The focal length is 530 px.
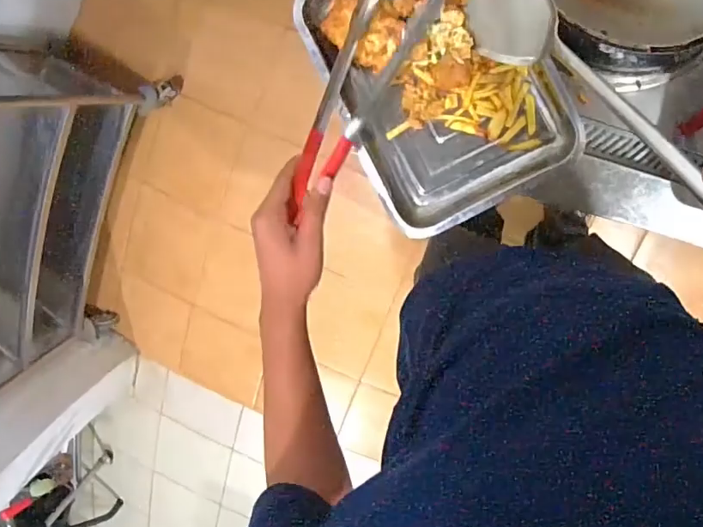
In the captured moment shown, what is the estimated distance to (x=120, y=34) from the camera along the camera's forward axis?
4.745ft

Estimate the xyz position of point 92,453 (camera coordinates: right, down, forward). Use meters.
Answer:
(-1.139, 0.772, 1.928)

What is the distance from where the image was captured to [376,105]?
0.64 m

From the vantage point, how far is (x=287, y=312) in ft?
1.72

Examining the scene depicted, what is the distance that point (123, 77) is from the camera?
4.186ft

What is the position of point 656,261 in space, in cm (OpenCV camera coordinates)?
(101.6, -0.2, 156.1)

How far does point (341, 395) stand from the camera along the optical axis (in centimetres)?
154.2

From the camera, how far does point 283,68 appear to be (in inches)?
52.30

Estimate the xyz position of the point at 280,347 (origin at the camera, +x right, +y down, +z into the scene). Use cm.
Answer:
(-7.3, 8.3, 52.3)

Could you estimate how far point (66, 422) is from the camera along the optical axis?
1424 mm

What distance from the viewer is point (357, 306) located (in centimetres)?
150.8

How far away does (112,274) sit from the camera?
5.499 feet
